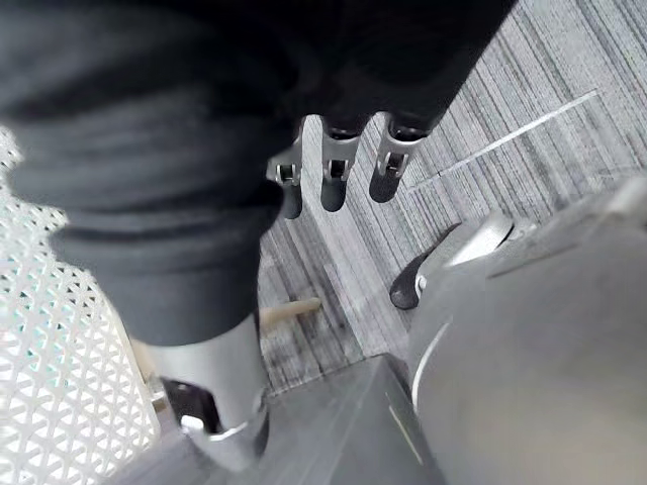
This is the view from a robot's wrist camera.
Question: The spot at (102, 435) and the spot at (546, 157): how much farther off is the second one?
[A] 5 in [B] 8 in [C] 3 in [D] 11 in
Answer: D

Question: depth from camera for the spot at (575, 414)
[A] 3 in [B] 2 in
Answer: A

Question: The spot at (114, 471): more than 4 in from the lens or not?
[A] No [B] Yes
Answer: B

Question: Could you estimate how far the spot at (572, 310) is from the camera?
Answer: 4 in

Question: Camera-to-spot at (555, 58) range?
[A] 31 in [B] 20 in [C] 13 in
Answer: B

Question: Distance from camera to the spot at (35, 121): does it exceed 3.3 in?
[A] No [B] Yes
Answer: A

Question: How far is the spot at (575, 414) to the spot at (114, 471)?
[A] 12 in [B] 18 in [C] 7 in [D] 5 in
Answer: A

